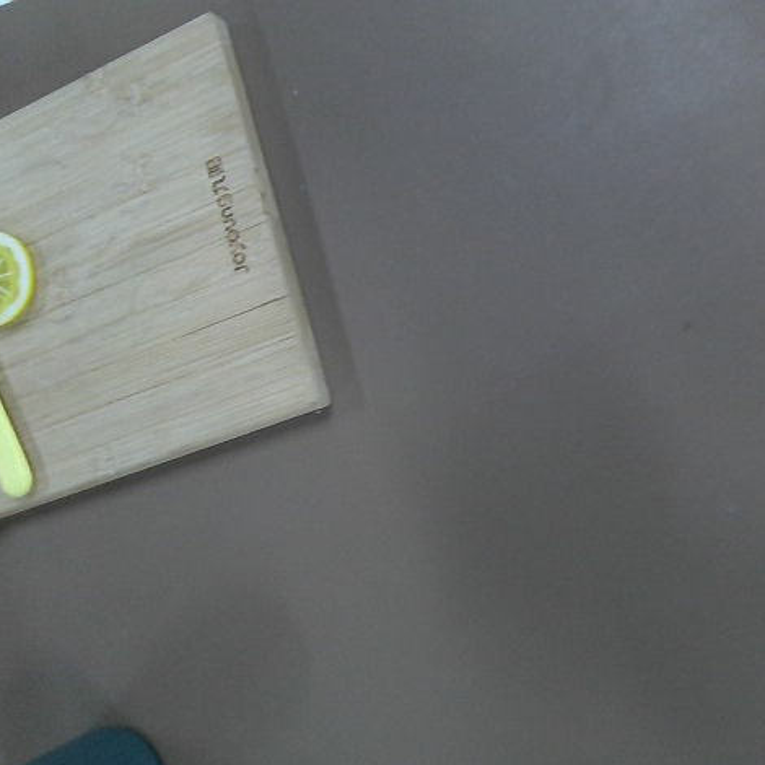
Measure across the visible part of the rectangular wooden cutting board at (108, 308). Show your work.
Physical size: about 24.0 cm
Endpoints: (49, 95), (153, 465)
Apparent size = sqrt((153 - 49)^2 + (465 - 95)^2) = 384 px
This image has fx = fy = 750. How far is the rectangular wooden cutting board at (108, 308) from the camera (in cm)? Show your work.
Depth = focal length * physical size / apparent size = 750 * 24.0 / 384 = 46.9 cm
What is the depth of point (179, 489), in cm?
45.6
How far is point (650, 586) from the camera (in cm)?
38.5
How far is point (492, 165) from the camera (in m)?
0.410
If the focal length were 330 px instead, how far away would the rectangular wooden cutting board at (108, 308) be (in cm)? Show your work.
Depth = focal length * physical size / apparent size = 330 * 24.0 / 384 = 20.6 cm
